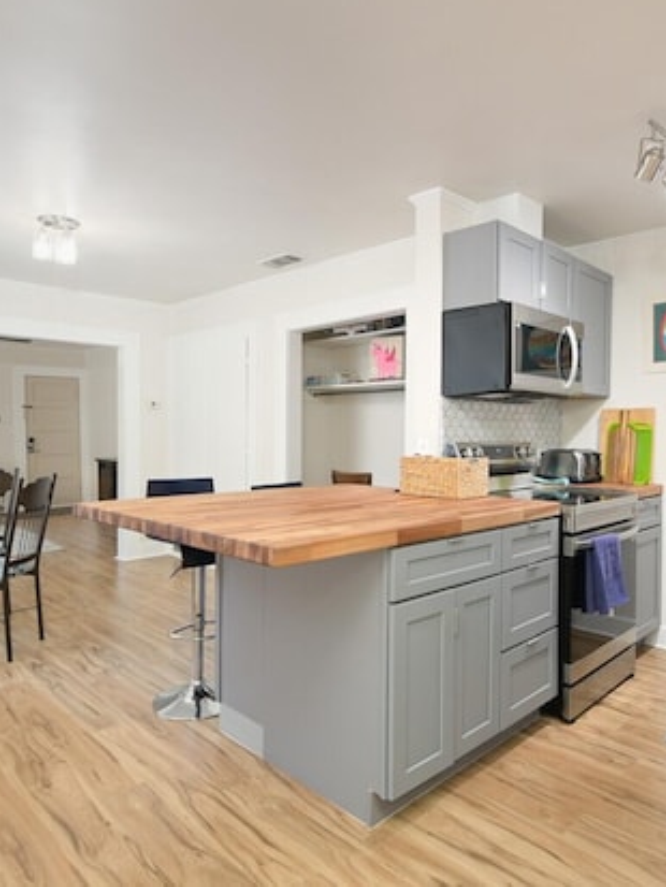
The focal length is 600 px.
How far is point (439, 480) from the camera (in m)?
2.682
